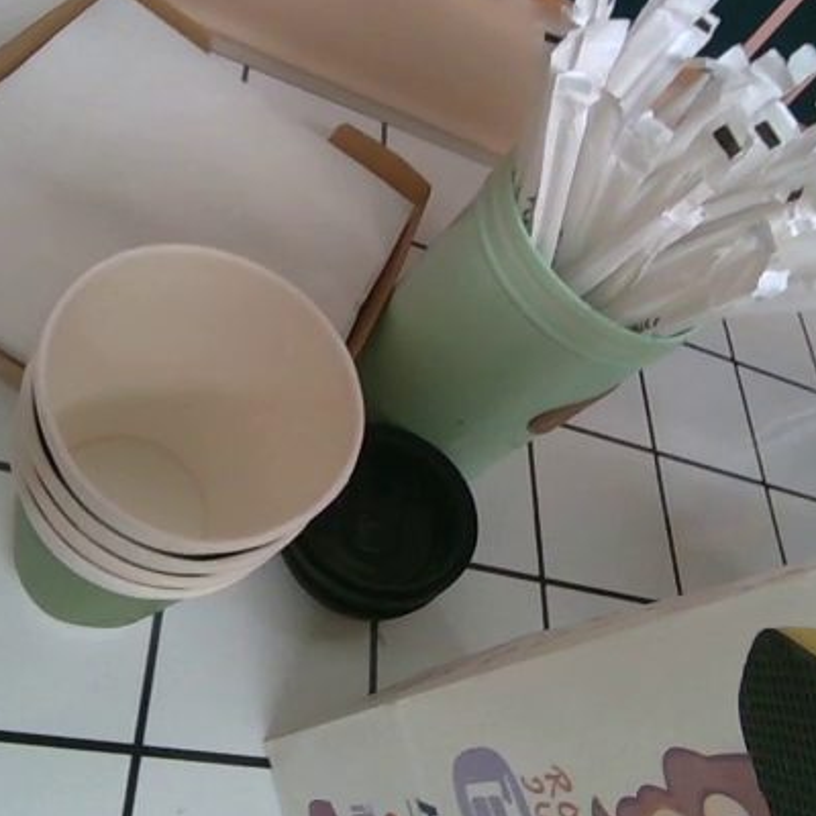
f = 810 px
Which of left or right would make the claim 'the pale green cup isn't on the gripper's ___' a lie, judging by the camera view?
A) left B) right
B
Sliding a ruler held flat across the picture from its top edge downward, which of the pale green cup or the flat black round lid does the ruler reach first?
A) the pale green cup B) the flat black round lid
A
